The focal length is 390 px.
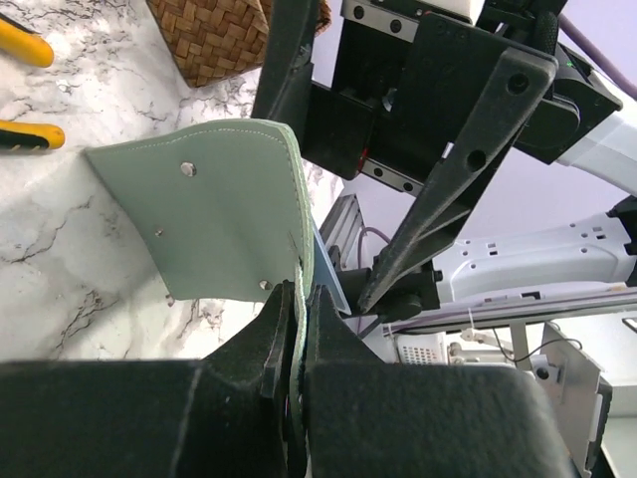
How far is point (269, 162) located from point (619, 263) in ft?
1.318

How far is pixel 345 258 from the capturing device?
642 mm

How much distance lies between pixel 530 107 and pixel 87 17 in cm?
23.7

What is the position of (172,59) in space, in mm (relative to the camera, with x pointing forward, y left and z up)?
(290, 112, 138)

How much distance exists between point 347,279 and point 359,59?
1.053 feet

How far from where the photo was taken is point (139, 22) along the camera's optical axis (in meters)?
0.261

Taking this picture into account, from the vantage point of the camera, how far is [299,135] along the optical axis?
0.758ft

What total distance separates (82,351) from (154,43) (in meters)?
0.212

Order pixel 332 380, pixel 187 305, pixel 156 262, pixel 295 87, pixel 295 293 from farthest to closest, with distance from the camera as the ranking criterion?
1. pixel 187 305
2. pixel 156 262
3. pixel 295 87
4. pixel 295 293
5. pixel 332 380

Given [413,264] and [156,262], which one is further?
[156,262]

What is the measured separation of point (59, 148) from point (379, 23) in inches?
6.57

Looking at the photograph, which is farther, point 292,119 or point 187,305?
point 187,305

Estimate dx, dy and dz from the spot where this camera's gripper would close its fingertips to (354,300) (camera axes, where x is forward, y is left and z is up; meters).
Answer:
(0.330, -0.047, -0.050)

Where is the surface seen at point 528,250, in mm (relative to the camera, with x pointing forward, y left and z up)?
(415, -221, -7)

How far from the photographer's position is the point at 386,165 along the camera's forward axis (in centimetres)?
23.3

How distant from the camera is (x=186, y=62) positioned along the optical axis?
0.290 metres

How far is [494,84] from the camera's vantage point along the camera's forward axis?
0.155 meters

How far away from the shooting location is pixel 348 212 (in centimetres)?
73.7

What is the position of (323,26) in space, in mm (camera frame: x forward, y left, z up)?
(465, -3, 261)

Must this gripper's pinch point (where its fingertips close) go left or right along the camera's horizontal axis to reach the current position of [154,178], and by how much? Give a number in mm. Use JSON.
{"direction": "left", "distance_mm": 69}

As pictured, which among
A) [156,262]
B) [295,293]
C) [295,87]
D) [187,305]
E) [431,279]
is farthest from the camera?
[431,279]

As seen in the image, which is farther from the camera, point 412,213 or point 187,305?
point 187,305

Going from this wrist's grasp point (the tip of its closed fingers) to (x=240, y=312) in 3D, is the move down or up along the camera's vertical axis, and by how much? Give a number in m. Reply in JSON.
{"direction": "down", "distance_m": 0.037}

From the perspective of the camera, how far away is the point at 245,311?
1.083ft

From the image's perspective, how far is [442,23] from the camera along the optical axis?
0.540 ft

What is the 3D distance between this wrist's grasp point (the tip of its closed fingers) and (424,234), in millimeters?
69

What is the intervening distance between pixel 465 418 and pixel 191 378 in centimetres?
2.4
